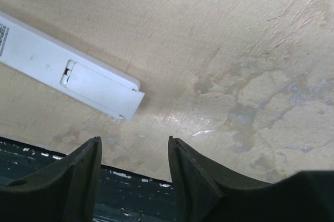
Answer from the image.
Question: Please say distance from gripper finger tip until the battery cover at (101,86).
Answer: approximately 5.9 cm

